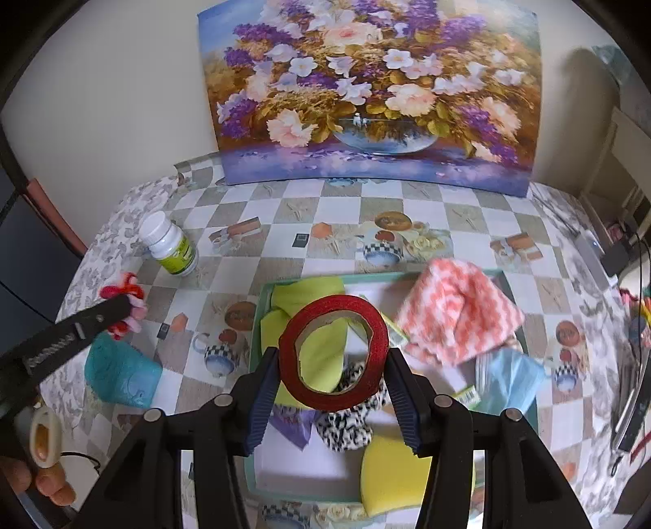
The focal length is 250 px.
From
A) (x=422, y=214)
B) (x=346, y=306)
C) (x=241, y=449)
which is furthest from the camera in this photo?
(x=422, y=214)

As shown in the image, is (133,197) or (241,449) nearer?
(241,449)

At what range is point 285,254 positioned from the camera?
1.108 feet

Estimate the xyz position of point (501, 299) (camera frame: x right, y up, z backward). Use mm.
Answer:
(168, -13, -204)

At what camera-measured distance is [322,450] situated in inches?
8.19

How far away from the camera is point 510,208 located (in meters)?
0.33

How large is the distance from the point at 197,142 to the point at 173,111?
11.0 centimetres

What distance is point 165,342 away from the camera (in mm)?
292

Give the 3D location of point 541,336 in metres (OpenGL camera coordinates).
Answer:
(0.269, -0.063, -0.229)

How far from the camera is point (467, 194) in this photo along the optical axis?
35.8cm

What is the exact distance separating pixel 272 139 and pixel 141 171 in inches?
20.18

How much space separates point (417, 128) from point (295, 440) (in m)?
0.45

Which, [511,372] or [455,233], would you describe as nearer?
[511,372]

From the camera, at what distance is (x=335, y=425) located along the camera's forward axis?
18.7cm

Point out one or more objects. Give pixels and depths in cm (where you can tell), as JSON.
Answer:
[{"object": "tray", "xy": [254, 354]}, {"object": "red tape roll", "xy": [368, 322], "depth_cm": 11.8}]

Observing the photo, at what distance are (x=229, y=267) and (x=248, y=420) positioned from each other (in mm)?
303

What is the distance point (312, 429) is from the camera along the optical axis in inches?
8.62

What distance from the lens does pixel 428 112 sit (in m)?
0.30
